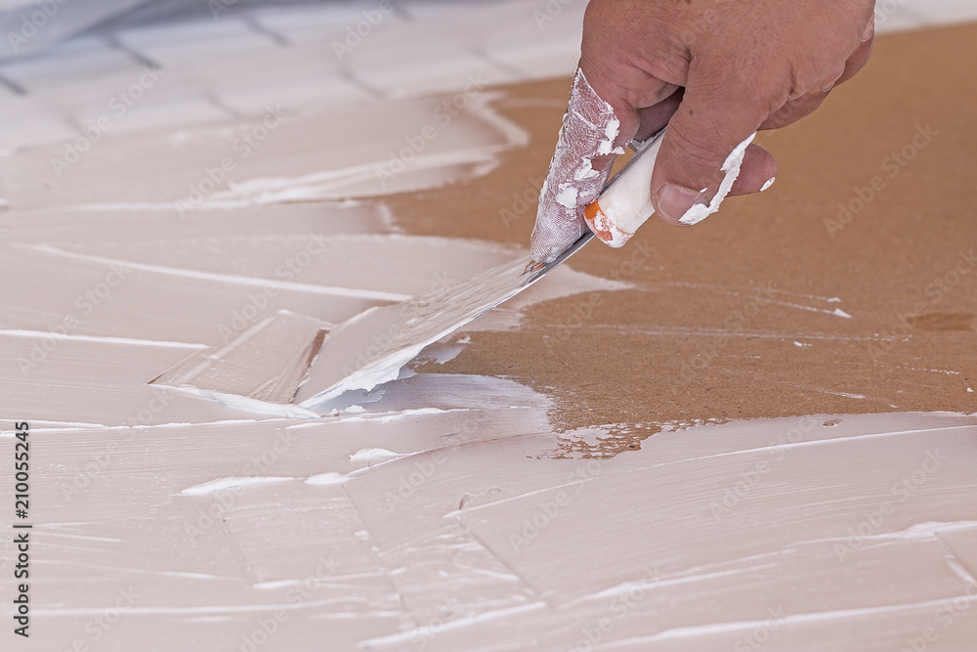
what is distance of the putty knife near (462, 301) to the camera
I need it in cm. About 45.5 centimeters.
